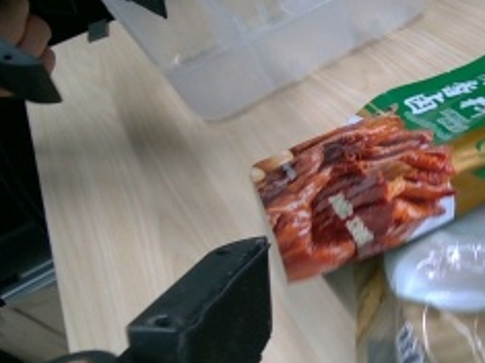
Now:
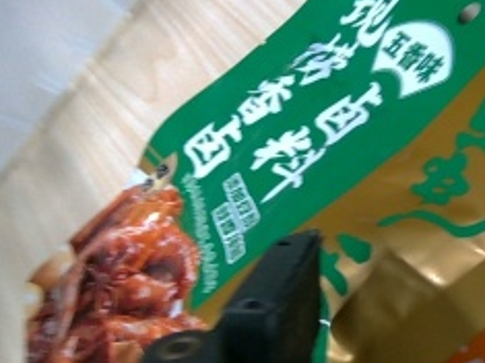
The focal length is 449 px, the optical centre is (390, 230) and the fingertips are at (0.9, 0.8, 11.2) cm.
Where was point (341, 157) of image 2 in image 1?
out of view
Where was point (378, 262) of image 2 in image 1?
out of view
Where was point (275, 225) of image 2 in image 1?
out of view
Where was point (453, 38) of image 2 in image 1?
out of view
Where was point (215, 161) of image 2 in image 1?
[426, 108]
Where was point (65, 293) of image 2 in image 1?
[306, 159]
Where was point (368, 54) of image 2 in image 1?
out of view
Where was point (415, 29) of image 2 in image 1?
out of view
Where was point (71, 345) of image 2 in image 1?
[326, 171]
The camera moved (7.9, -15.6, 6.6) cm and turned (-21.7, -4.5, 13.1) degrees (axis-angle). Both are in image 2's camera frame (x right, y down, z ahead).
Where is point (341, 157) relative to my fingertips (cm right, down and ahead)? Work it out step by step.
In image 1: out of view, so can't triangulate
Depth by eye ~ 13.7 cm
Right of the camera = (x - centre x) * depth / focal length = (341 - 390) * 13.7 / 449 = -1.5 cm
Down from the camera = (y - centre y) * depth / focal length = (157 - 230) * 13.7 / 449 = -2.2 cm
From the fingertips = (right, down, depth) - fingertips = (-1.5, -2.2, 13.7) - (0.9, 0.8, 11.2) = (-2.4, -3.0, 2.5) cm
Between the fingers? no
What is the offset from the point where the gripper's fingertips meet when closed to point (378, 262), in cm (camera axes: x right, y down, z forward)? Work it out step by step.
In image 1: out of view, so can't triangulate
Depth by eye ~ 10.9 cm
Right of the camera = (x - centre x) * depth / focal length = (378 - 390) * 10.9 / 449 = -0.3 cm
Down from the camera = (y - centre y) * depth / focal length = (262 - 230) * 10.9 / 449 = 0.8 cm
From the fingertips = (right, down, depth) - fingertips = (-0.3, 0.8, 10.9) - (0.9, 0.8, 11.2) = (-1.2, 0.0, -0.3) cm
Between the fingers? yes
